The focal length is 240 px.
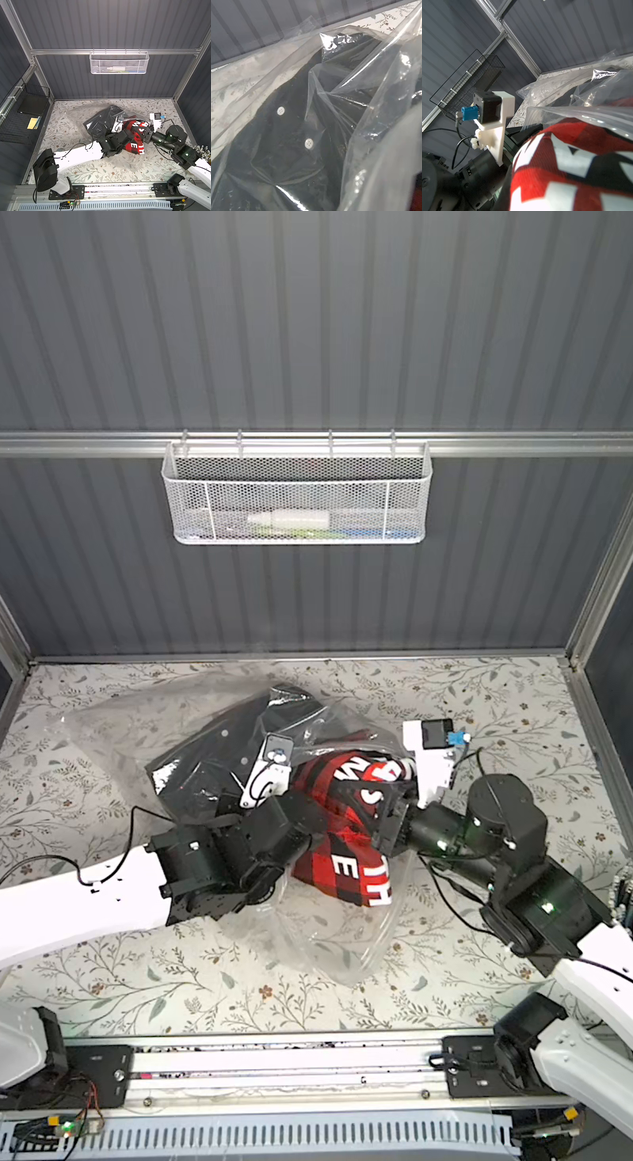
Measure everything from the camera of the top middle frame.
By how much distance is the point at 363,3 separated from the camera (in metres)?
0.530

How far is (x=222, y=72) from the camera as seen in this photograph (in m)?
0.543

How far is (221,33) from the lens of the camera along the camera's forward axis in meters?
0.561

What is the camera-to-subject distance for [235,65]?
1.754ft
